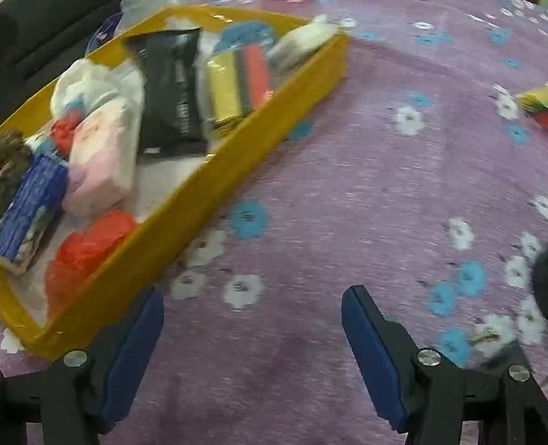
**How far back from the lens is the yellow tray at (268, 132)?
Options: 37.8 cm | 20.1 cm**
20.1 cm

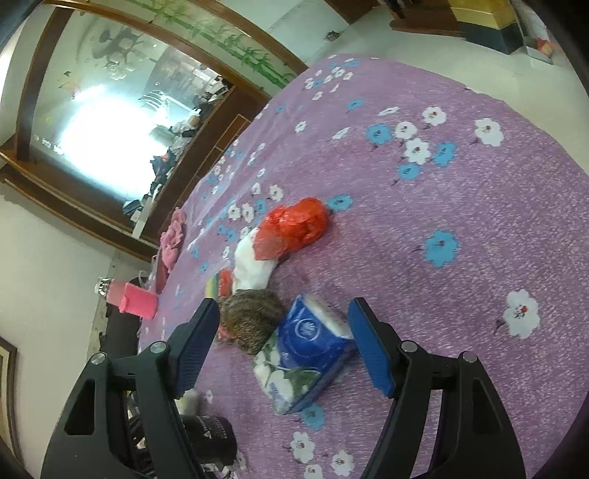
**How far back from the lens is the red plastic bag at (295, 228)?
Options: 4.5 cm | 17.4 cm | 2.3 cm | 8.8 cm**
17.4 cm

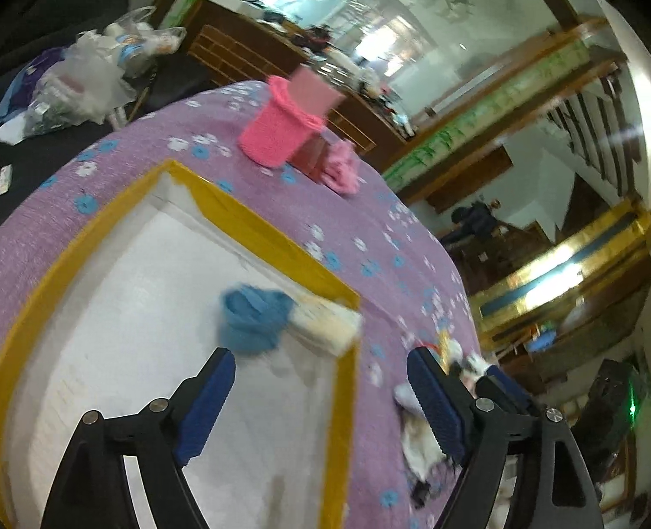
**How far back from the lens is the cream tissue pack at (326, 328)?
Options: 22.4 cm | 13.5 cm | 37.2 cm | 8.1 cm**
22.4 cm

